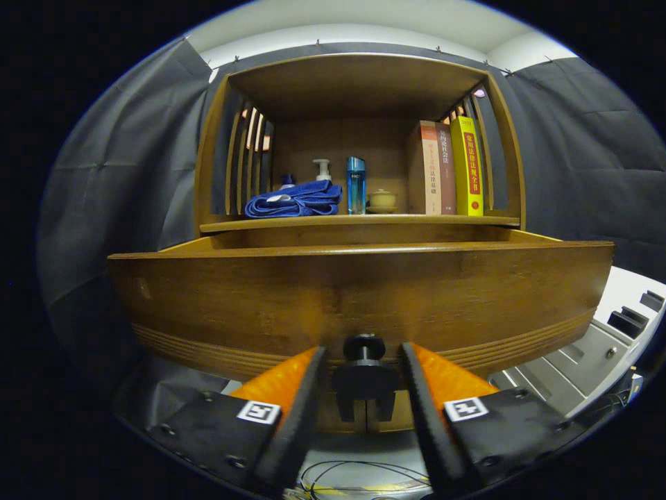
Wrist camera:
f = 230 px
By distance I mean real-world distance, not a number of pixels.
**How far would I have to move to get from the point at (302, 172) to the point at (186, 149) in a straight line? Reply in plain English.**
It's about 785 mm.

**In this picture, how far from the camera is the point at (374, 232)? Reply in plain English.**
About 358 mm from the camera.

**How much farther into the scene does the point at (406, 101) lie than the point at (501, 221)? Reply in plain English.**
I'd say 196 mm.

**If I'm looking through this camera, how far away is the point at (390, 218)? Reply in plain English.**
The camera is 318 mm from the point at (390, 218).

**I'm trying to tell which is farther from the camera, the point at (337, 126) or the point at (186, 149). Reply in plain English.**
I'd go with the point at (186, 149).

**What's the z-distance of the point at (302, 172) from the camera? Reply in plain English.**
674 mm or so.

